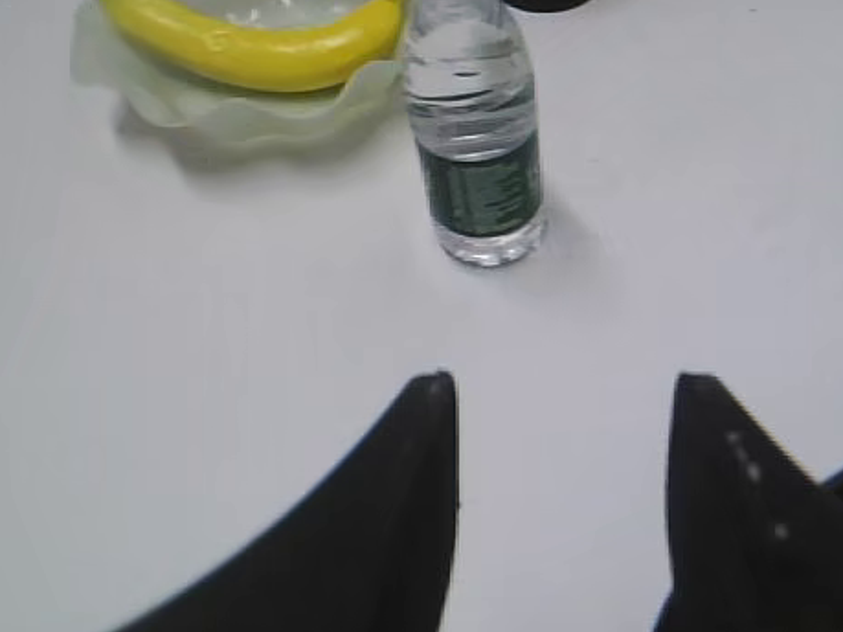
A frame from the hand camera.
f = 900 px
viewer distance to the bottle (centimeters): 37.1
lateral correction for the bottle: left
